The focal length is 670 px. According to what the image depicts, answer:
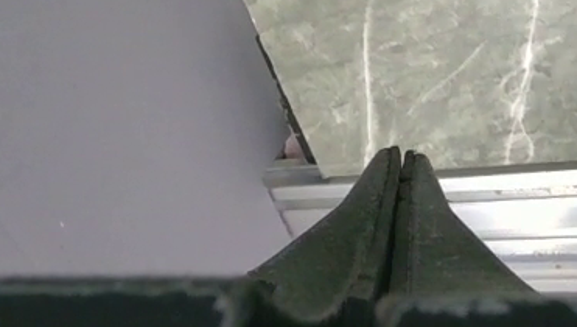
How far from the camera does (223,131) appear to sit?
1.265 ft

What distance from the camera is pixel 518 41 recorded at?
0.965 ft

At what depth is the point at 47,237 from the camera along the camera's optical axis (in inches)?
11.55

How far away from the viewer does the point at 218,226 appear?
38.3 cm

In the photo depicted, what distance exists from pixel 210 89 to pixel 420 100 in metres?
0.114

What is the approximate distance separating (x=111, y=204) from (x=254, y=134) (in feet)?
0.363

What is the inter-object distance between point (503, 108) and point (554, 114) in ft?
0.084

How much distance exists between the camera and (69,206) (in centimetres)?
30.1

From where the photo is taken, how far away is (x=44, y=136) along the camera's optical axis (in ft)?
0.958

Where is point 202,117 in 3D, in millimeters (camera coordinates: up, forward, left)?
(25, 371, 43)

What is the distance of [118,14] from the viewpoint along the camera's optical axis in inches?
12.67

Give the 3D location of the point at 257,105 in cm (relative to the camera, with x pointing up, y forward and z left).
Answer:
(3.5, 40.9, 1.7)

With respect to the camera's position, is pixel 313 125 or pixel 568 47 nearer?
pixel 568 47

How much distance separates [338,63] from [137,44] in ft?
0.315

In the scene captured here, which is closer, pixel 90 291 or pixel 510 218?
pixel 90 291

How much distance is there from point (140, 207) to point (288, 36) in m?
0.108

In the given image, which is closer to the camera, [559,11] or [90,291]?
[90,291]

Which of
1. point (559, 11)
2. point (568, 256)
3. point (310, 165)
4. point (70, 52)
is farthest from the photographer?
point (310, 165)

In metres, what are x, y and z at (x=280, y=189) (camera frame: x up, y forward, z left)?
(-0.015, 0.419, 0.003)

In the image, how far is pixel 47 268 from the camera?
295 mm

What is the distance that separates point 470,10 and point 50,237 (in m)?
0.199

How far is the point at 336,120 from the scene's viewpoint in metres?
0.371

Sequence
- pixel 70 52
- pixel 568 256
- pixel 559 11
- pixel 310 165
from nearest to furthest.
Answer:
pixel 559 11
pixel 70 52
pixel 568 256
pixel 310 165
